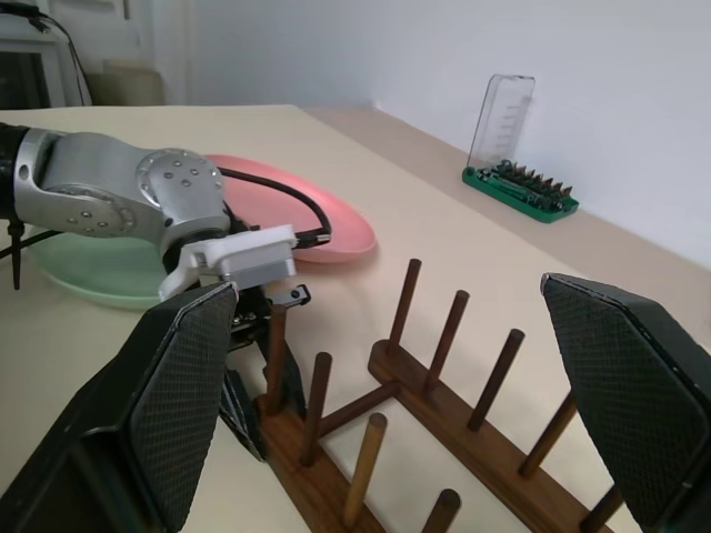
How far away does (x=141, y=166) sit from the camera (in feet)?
0.88

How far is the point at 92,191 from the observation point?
0.25 m

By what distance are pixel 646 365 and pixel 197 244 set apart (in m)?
0.21

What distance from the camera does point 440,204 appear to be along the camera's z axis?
0.59 metres

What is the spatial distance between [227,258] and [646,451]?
0.20 metres

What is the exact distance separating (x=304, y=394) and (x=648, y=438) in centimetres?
23.9

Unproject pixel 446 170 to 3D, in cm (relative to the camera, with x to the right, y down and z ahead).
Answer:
(15.9, -15.6, 71.6)

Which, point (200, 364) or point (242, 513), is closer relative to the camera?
point (200, 364)

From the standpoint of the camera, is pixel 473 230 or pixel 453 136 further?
pixel 453 136

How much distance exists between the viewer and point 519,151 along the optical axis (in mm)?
742

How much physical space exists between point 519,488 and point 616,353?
0.20m

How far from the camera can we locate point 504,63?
2.354 feet

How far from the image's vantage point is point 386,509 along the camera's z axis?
234 mm

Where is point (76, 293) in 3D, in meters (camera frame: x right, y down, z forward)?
(-0.197, 0.020, 0.315)

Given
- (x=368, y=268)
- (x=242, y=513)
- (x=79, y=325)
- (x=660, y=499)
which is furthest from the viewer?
(x=368, y=268)

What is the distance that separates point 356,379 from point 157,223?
166 mm

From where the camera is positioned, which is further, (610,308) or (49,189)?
(49,189)

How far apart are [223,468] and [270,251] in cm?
12.0

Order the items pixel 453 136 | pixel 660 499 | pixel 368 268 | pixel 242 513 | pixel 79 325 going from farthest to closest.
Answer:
pixel 453 136, pixel 368 268, pixel 79 325, pixel 242 513, pixel 660 499

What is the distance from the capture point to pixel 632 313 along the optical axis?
0.242 ft

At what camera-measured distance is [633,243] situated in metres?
0.60

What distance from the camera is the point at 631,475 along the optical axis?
2.82 inches

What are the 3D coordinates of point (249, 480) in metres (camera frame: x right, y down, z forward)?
(-0.053, 0.115, 0.233)
